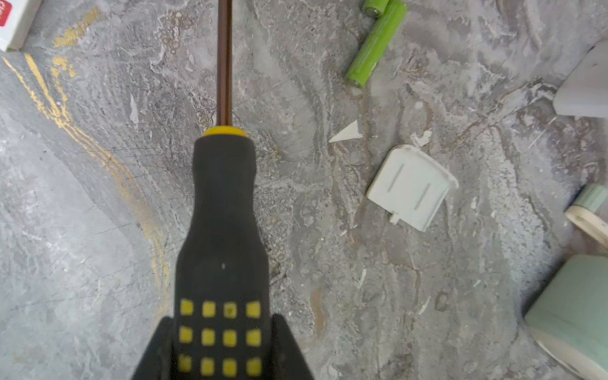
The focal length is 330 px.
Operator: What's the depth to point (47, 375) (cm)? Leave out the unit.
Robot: 14.2
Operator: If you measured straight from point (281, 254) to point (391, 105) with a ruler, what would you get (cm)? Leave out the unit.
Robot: 9.8
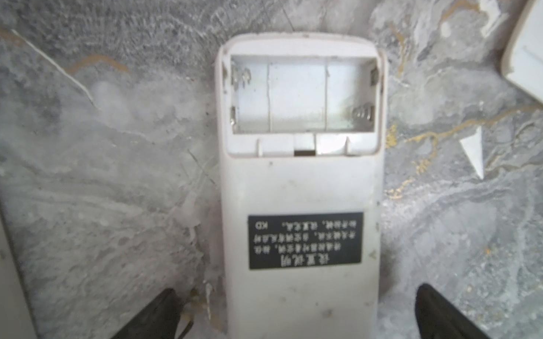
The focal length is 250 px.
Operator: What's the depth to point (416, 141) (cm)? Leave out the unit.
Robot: 9.3
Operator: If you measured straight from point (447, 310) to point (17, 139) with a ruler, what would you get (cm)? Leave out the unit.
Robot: 15.1
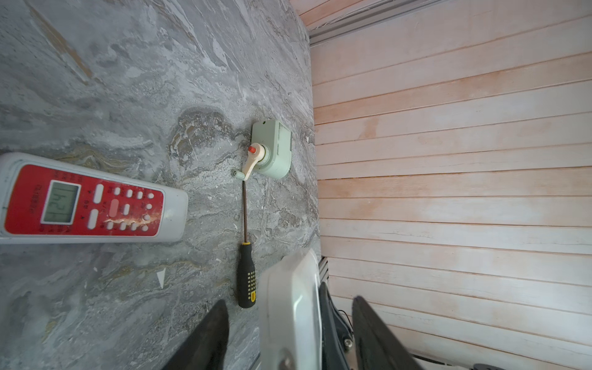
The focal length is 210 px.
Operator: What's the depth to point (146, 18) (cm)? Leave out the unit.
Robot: 21.6
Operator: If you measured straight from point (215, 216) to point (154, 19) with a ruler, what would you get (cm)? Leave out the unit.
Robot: 22.3
